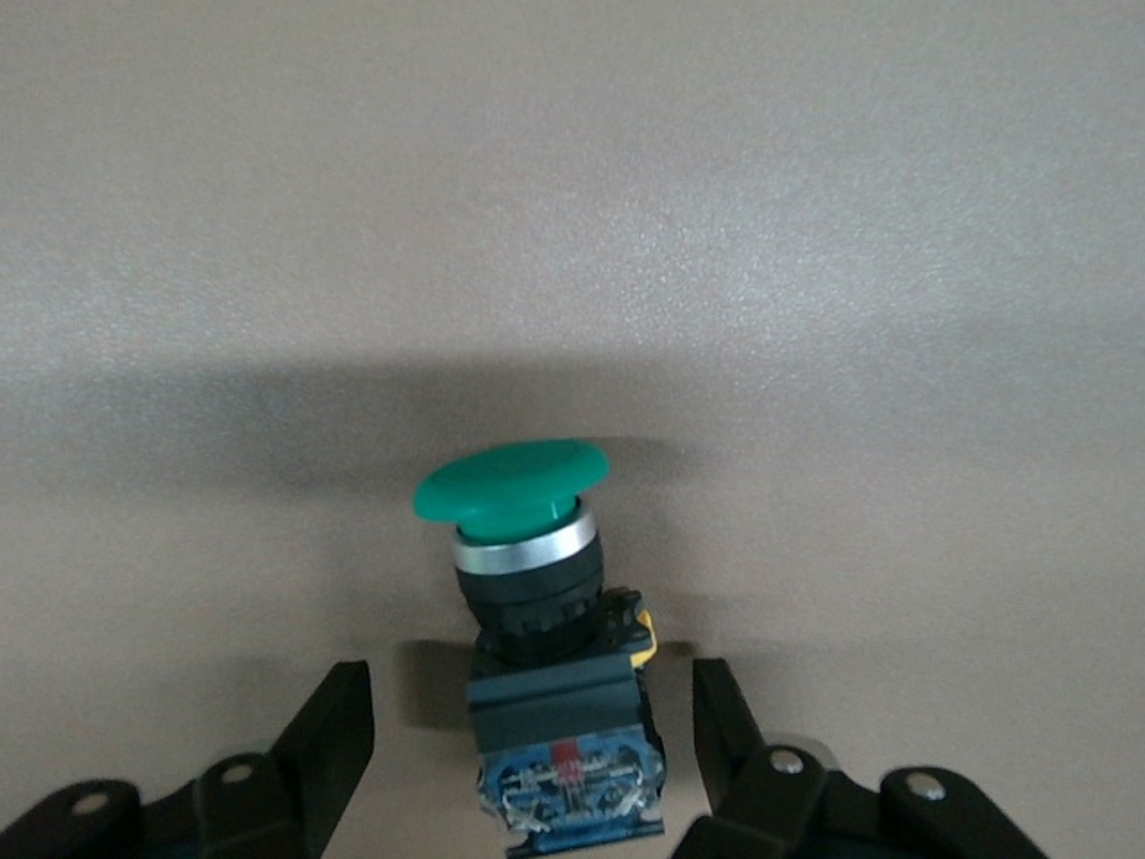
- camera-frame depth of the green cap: 129mm.
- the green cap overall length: 38mm.
